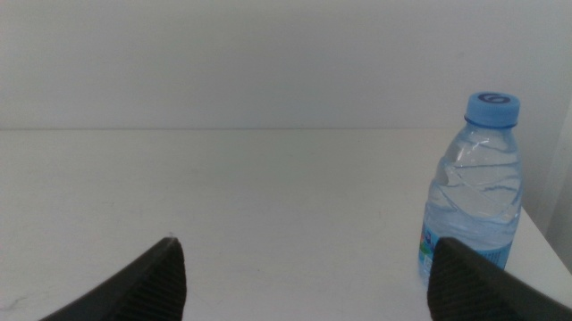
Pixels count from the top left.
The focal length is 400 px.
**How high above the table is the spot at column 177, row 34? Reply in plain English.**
Its height is 0.134 m.

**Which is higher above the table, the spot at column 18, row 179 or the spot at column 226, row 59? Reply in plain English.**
It's the spot at column 226, row 59.

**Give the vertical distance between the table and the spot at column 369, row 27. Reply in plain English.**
It's 0.148 m up.

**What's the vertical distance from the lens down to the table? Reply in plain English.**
The camera is at 0.256 m.

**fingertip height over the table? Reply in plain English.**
I'd estimate 0.172 m.

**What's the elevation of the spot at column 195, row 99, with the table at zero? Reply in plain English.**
It's 0.036 m up.

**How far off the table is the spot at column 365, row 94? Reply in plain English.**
It's 0.050 m up.

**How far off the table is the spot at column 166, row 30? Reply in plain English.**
It's 0.140 m up.

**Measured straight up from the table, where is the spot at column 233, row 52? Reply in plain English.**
Its height is 0.110 m.

